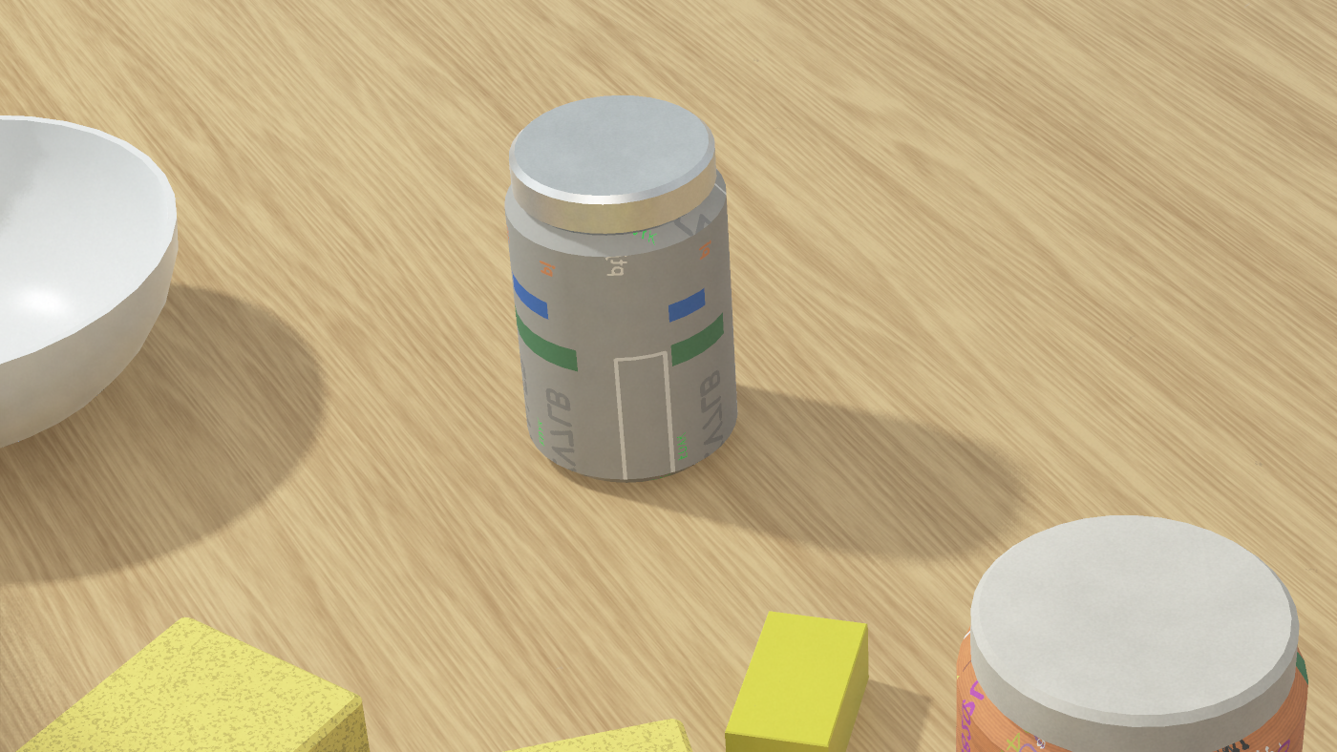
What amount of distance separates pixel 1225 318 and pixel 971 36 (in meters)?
0.230

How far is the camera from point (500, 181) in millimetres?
1151

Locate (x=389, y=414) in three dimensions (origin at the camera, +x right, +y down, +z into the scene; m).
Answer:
(-0.099, 0.014, 1.025)

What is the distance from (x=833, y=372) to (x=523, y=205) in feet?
0.499

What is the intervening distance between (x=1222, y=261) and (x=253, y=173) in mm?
387

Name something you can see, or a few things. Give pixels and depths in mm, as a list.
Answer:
- block (801, 686): 861 mm

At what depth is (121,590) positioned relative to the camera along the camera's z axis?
0.953 meters

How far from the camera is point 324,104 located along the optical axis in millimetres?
1209

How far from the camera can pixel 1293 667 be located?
2.280ft

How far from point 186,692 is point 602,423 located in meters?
0.182

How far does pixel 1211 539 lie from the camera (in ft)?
2.378

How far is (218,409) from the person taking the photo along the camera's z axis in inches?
40.69

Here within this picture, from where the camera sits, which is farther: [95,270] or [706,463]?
[95,270]

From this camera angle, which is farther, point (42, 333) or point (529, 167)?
point (42, 333)

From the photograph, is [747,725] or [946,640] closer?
[747,725]

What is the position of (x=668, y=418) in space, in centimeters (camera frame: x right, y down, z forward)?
(0.0, 1.4, 96.5)

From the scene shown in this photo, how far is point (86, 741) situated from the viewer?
0.837 m

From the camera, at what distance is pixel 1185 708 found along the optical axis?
26.56 inches
